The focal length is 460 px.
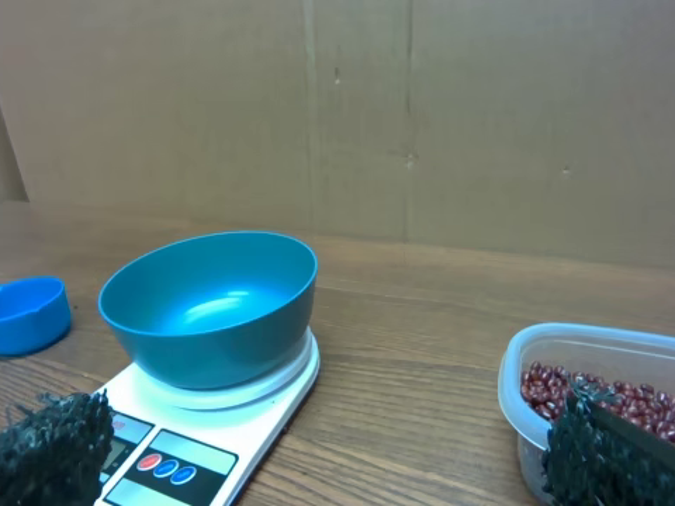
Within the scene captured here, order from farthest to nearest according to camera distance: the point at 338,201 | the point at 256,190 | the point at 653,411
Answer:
the point at 256,190 → the point at 338,201 → the point at 653,411

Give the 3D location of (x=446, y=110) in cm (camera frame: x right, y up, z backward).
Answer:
(13.5, 17.7, -56.4)

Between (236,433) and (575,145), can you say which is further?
(575,145)

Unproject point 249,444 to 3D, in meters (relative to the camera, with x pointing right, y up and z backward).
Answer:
(-0.058, -0.128, -0.303)

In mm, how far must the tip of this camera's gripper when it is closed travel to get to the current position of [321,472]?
240

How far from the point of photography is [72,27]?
72.6 centimetres

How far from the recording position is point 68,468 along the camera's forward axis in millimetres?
80

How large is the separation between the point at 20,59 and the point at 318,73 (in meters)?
0.577

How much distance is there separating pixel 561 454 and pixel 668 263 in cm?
56.2

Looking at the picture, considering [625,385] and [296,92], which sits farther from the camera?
[296,92]

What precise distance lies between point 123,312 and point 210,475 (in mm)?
145

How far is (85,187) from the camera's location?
0.863 meters

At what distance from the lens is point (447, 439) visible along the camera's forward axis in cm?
32.7

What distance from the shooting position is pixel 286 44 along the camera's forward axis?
1.989ft

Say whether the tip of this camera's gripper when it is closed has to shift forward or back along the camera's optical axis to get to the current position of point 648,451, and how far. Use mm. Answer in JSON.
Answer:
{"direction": "back", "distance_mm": 26}

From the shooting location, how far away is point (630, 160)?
510 millimetres

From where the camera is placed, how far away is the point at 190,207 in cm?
78.1

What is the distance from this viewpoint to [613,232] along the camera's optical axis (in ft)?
1.790

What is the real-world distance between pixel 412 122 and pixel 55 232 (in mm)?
619

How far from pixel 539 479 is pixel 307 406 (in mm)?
174

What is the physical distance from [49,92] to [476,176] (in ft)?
2.444

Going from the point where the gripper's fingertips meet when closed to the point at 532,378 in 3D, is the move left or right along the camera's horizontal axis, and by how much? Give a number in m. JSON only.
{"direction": "right", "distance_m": 0.132}

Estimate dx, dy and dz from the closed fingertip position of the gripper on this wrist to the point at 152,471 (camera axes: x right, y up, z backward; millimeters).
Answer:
(-118, -106, -197)

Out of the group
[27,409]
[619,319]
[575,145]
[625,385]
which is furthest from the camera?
[575,145]

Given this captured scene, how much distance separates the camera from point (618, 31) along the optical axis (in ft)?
1.540

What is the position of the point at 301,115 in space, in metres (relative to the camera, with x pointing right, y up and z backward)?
(-0.050, 0.193, -0.639)

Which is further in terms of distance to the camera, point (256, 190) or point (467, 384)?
point (256, 190)
